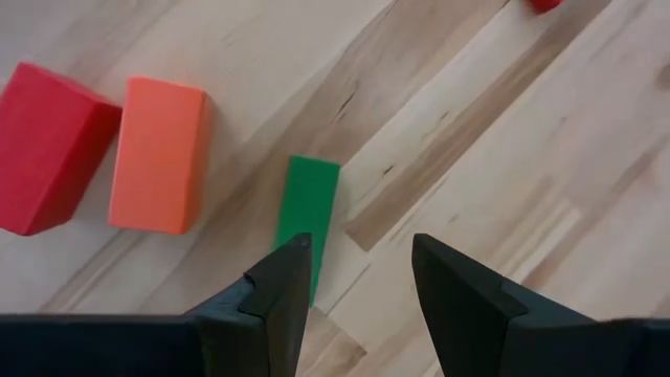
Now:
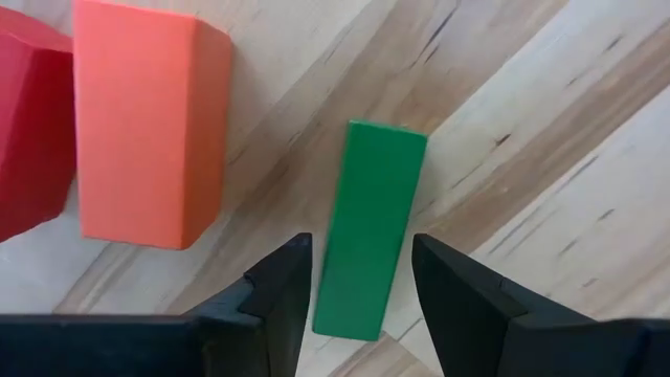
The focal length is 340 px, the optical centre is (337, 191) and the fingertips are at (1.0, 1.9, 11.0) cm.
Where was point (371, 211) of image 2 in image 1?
[305, 214]
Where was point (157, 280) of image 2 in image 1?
[146, 268]
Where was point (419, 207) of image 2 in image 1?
[337, 214]
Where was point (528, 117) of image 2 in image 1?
[401, 157]
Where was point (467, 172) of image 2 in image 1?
[366, 191]
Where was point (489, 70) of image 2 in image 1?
[376, 128]
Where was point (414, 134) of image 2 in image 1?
[333, 164]
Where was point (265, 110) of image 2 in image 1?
[234, 148]
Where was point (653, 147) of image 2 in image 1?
[474, 176]
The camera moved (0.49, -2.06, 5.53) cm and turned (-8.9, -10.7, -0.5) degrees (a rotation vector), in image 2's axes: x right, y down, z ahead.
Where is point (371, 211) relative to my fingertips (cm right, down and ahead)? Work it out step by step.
Match in image 1: (305, 214)
Lens distortion: small
With the camera's turn undone = (305, 214) rotated by (8.9, 10.7, 0.5) degrees = (369, 161)
Parallax in y = 161 - 211 = -50 px
Pixels from centre = 161 - 191 = -30 px
Depth = (focal length · move down - pixels from centre · move ahead) / parallax = (340 · (-2.06) - (-30) · 5.53) / (-50) = (-700.4 - (-165.9)) / (-50) = -534.5 / (-50) = 10.7 cm
Right of the camera = (x - centre x) · depth / focal length = (371 - 337) · 10.7 / 340 = 1.1 cm
Down from the camera = (y - centre y) · depth / focal length = (211 - 191) · 10.7 / 340 = 0.6 cm
From the fingertips = (right, down, depth) - fingertips = (1.1, 0.6, 10.7) - (1.0, 1.9, 11.0) = (0.1, -1.3, -0.3) cm
Between the fingers? maybe
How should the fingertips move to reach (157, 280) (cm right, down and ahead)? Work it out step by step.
Match in image 1: (146, 268)
Lens distortion: small
With the camera's turn undone = (146, 268) rotated by (8.9, 10.7, 0.5) degrees = (225, 209)
Parallax in y = 209 - 280 = -71 px
Pixels from centre = 209 - 191 = 18 px
Depth = (focal length · move down - pixels from centre · move ahead) / parallax = (340 · (-2.06) - 18 · 5.53) / (-71) = (-700.4 - 99.54) / (-71) = -799.94 / (-71) = 11.3 cm
Right of the camera = (x - centre x) · depth / focal length = (157 - 337) · 11.3 / 340 = -6.0 cm
Down from the camera = (y - centre y) · depth / focal length = (280 - 191) · 11.3 / 340 = 3.0 cm
From the fingertips = (right, down, depth) - fingertips = (-6.0, 3.0, 11.3) - (1.0, 1.9, 11.0) = (-7.0, 1.1, 0.3) cm
Between the fingers? no
